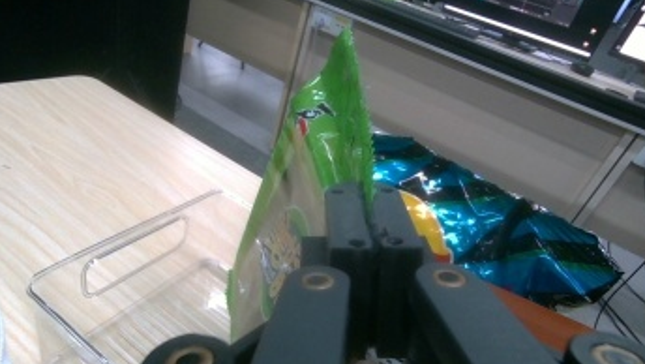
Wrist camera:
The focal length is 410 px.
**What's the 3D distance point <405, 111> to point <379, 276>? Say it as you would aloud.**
Five feet

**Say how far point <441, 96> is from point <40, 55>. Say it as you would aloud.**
Four feet

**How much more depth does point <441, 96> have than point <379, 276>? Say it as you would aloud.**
Four feet

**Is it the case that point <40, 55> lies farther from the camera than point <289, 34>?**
No

